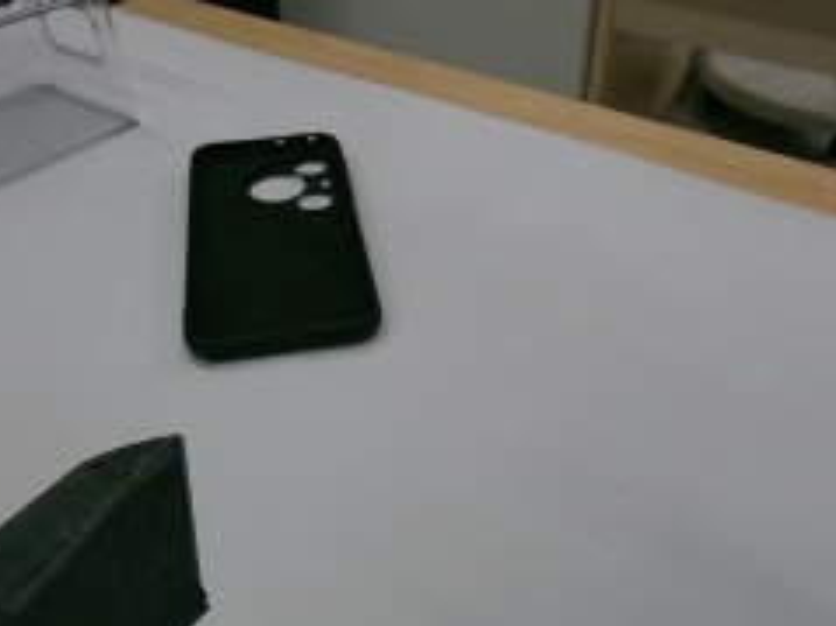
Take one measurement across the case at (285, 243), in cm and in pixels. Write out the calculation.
Actual span ≈ 7.9 cm
Opposite edges: (188, 256), (361, 233)
Span in the image = √((361 − 188)² + (256 − 233)²) = 175 px
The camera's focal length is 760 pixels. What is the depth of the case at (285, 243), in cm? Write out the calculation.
Depth = focal length × actual span ÷ span in the image = 760 × 7.9 ÷ 175 = 34.3 cm
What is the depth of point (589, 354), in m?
0.30
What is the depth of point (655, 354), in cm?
30.2
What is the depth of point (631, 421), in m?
0.28
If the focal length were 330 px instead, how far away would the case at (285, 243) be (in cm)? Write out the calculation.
Depth = focal length × actual span ÷ span in the image = 330 × 7.9 ÷ 175 = 14.9 cm
